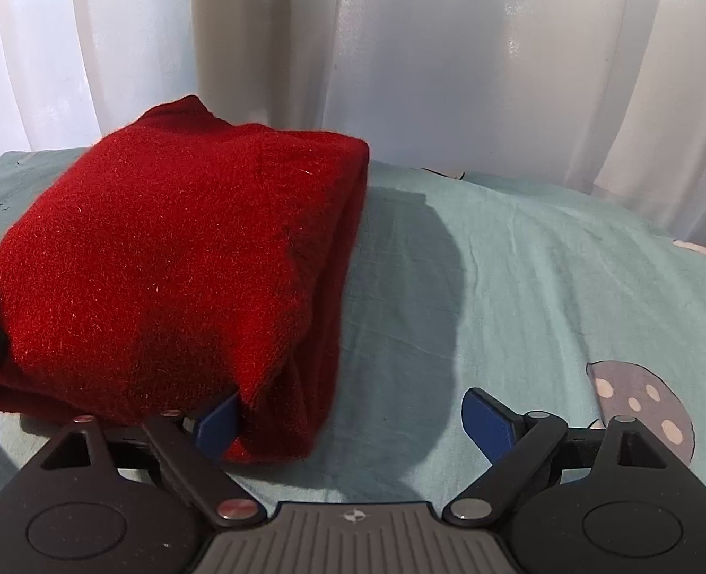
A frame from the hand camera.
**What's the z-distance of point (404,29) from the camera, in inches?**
About 14.5 inches.

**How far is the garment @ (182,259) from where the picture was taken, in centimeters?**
Roughly 14.9 centimeters.

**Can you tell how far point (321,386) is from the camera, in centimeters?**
Close to 16.7 centimeters.

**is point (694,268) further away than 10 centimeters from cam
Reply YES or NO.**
YES

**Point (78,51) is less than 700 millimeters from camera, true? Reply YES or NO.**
YES

